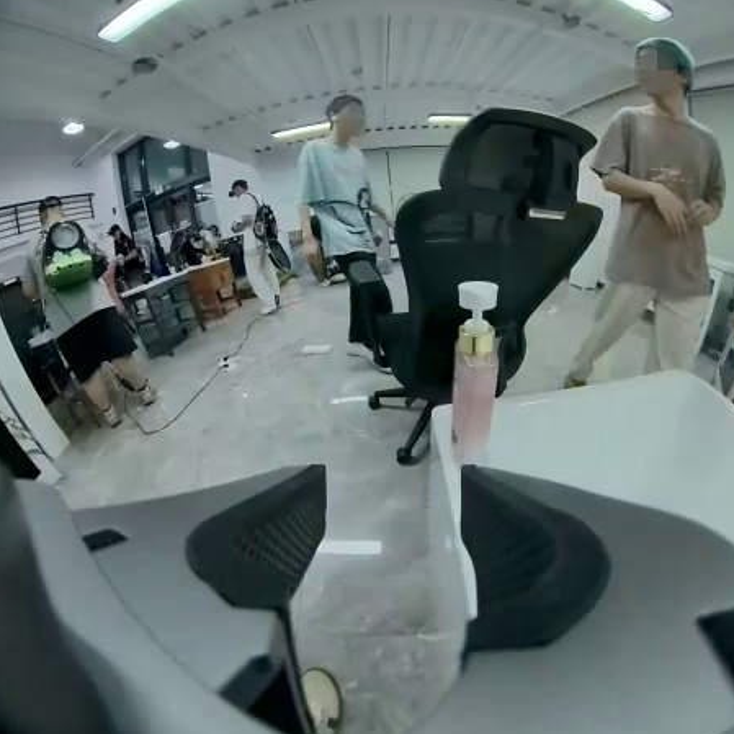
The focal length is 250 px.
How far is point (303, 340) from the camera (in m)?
2.085
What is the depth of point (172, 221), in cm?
433.8
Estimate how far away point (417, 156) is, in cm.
434.2
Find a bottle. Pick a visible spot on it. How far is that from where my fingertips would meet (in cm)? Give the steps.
Where the fingertips would meet: pixel (374, 469), depth: about 10.7 cm
Bottle: pixel (474, 373), depth: about 24.3 cm
Forward = object depth - fingertip depth = 24.3 - 10.7 = 13.6 cm
Right of the fingertips: about 9.3 cm
Down from the fingertips: about -3.2 cm
Distance = sqrt(forward^2 + right^2 + down^2) = sqrt(13.6^2 + 9.3^2 + (-3.2)^2) = 16.8 cm
